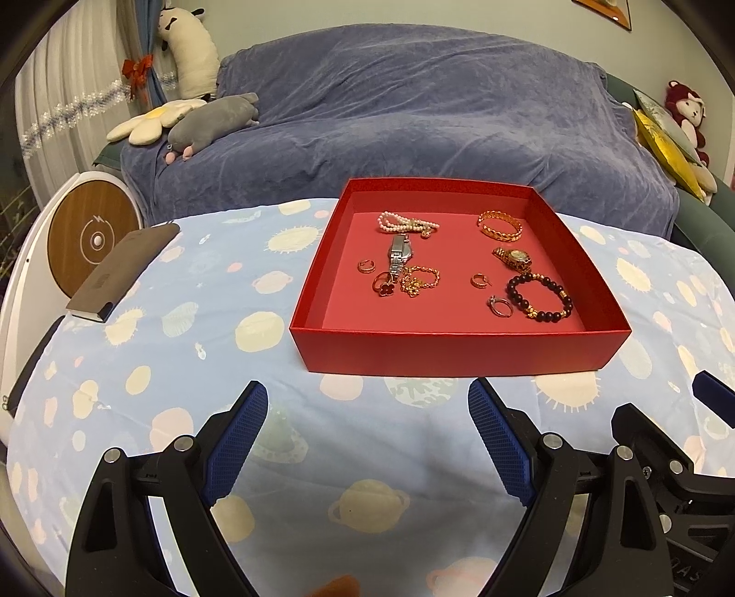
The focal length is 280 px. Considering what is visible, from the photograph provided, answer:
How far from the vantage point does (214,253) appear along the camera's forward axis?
0.323 m

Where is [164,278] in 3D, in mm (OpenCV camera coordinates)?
(-266, -40, 300)

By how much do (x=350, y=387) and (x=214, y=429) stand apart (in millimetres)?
123

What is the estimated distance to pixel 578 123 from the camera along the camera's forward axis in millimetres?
755

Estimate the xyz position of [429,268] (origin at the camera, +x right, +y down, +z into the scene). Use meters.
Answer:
(0.058, -0.039, 0.268)

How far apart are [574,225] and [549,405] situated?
30.9 centimetres

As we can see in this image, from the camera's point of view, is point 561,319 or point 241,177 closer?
point 561,319

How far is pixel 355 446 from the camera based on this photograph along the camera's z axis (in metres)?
0.161

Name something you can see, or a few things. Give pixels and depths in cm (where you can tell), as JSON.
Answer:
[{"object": "gold watch", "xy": [513, 257], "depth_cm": 25.5}, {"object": "red tray", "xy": [460, 352], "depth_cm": 16.6}, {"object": "blue cover", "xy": [414, 115], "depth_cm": 82.3}, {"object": "gold chain", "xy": [421, 280]}, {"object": "pearl bracelet", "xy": [407, 223]}, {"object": "silver watch", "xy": [398, 255], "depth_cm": 27.3}]

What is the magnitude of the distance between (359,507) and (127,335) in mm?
296

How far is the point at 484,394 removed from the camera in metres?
0.094

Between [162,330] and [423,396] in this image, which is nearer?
[423,396]

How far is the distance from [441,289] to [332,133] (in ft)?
2.428

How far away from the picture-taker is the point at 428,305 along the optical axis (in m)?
0.239

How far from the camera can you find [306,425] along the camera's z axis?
0.172 m

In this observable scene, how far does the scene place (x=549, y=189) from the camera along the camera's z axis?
668 mm

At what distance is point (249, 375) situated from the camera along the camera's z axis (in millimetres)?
199

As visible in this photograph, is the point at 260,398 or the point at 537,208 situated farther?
the point at 537,208
